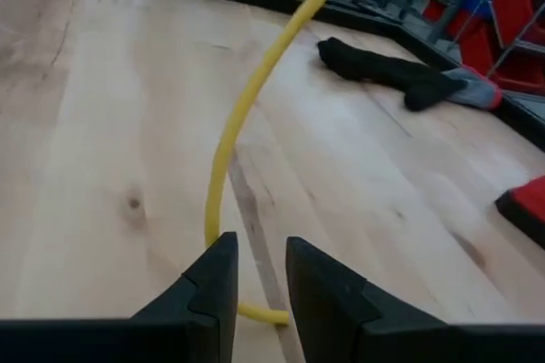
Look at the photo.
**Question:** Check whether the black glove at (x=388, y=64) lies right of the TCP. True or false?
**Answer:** True

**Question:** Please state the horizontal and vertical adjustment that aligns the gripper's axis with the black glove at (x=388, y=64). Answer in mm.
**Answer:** 163 millimetres to the right, 55 millimetres up

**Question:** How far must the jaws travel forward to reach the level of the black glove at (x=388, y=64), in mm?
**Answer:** 307 millimetres

